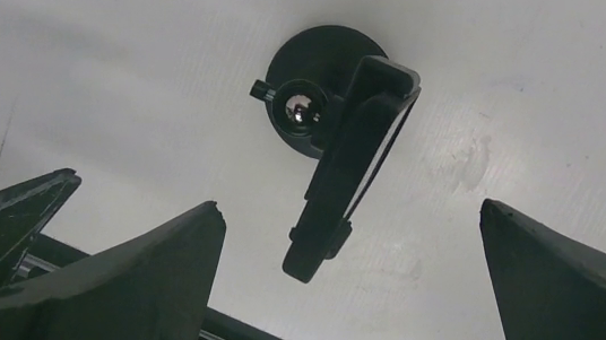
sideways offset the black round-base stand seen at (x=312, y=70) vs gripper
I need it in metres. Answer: Just about 0.034 m to the left.
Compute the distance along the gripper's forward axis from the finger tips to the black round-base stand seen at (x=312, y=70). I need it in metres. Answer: 0.205 m.
